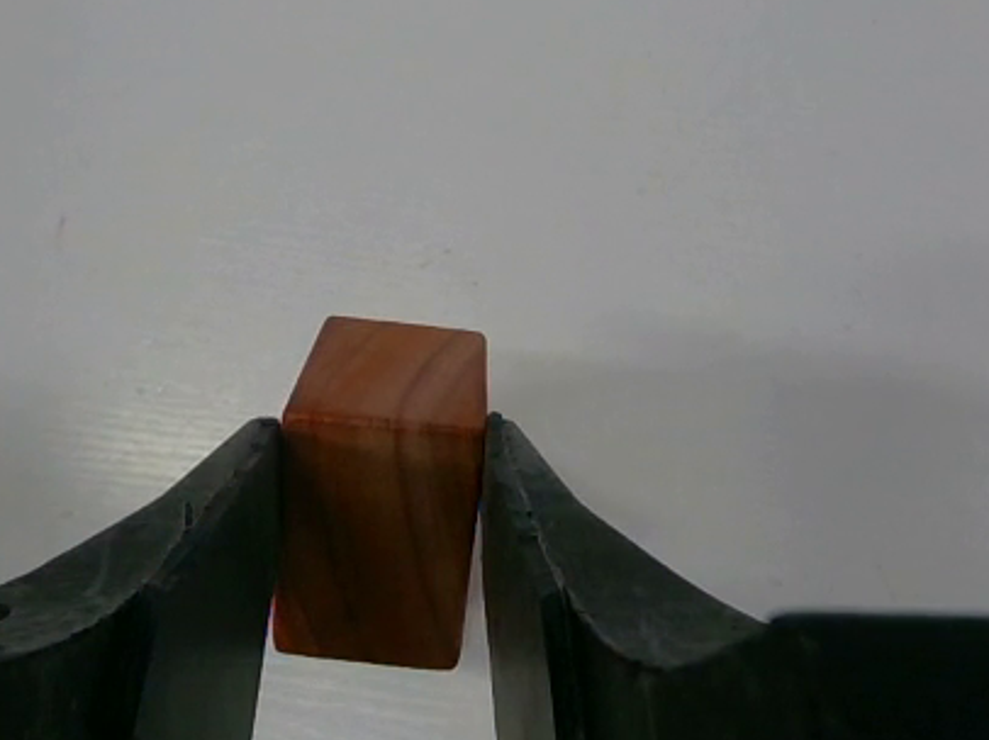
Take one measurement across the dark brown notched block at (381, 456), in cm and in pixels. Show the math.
Actual span ≈ 5.7 cm
Edge pixels: (362, 661), (394, 325)
Span in pixels = sqrt((394 - 362)^2 + (661 - 325)^2) = 338 px
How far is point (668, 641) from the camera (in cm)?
6.9
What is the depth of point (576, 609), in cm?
7.8
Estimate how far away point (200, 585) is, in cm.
9.4
